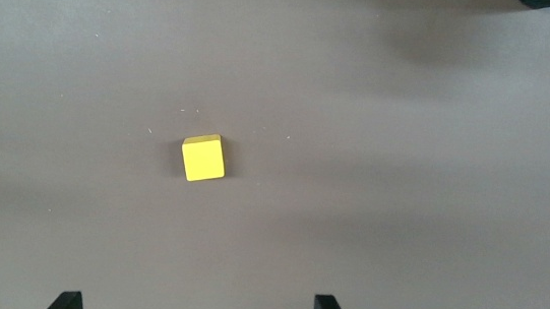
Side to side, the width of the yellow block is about 1.9 inches.
